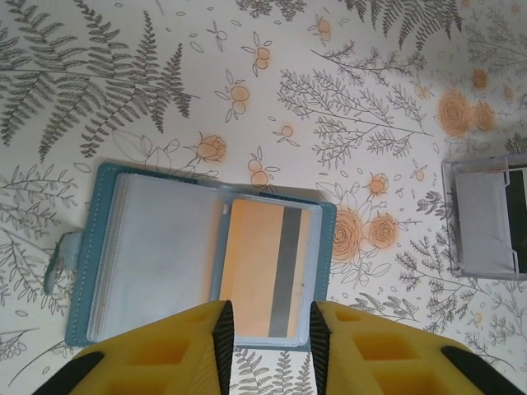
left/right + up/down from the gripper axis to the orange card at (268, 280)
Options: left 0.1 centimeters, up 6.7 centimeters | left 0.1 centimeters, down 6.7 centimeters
left 0.1 centimeters, down 6.7 centimeters
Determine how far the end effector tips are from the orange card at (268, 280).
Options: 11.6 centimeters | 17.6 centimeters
11.6 centimeters
